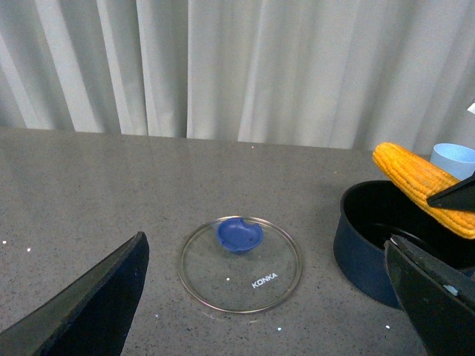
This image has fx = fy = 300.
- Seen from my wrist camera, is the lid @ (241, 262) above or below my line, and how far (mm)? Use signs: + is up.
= -230
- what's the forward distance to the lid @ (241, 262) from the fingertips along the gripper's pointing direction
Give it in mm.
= 220
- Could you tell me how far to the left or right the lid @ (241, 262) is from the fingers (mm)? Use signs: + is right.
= -2
